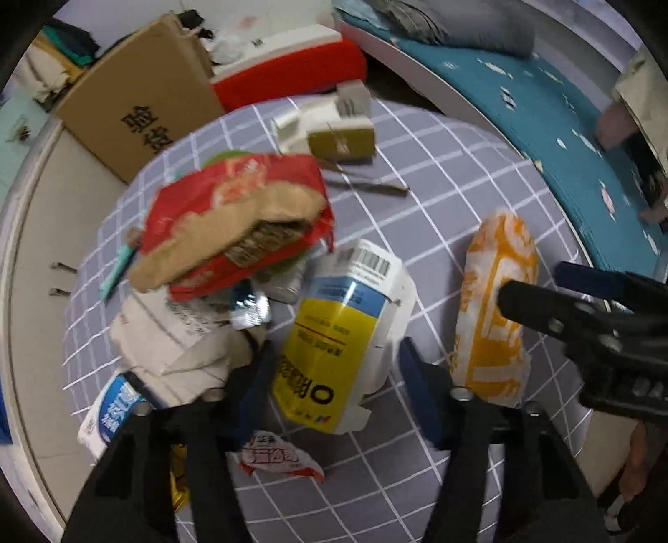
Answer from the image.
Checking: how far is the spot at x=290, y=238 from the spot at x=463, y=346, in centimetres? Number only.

11.2

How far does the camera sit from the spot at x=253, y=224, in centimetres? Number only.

9.0

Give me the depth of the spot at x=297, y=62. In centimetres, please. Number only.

86.2

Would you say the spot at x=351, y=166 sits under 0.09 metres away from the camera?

no

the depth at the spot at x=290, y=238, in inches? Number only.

3.8

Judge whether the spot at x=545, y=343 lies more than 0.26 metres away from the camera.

no

